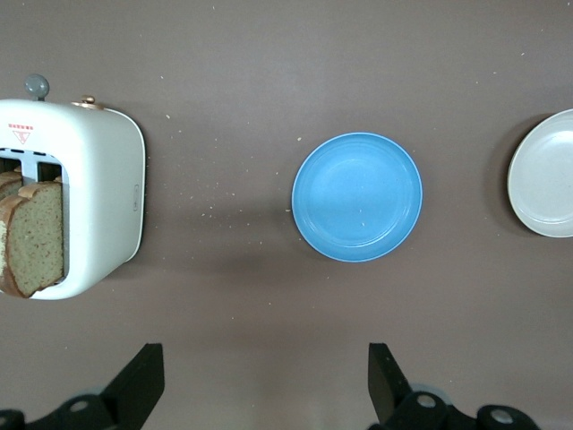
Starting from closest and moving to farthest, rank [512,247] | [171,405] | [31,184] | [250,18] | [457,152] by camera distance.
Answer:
1. [31,184]
2. [250,18]
3. [457,152]
4. [512,247]
5. [171,405]

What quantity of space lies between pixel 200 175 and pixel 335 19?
29.9 centimetres

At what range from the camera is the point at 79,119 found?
37.3 cm

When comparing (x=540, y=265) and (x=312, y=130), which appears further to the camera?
(x=540, y=265)

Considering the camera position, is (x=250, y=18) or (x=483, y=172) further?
(x=483, y=172)

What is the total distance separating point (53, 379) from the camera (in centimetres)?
60.5

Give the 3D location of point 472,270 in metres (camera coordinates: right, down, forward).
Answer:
(0.311, 0.089, 0.587)

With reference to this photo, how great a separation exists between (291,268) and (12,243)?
37.0 centimetres

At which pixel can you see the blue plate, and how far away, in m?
[357,196], 0.544 m

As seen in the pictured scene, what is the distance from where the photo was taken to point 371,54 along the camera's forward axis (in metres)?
0.50

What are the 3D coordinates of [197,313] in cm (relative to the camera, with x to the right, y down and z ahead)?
(-15.6, 15.9, 58.6)

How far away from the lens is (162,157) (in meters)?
0.52

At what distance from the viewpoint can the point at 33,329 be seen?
1.905 ft

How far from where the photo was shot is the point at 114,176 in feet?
1.38

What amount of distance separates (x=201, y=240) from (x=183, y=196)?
0.08m

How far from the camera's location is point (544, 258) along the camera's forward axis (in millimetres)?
586

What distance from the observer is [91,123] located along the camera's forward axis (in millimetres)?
388

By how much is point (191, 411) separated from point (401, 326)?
412mm
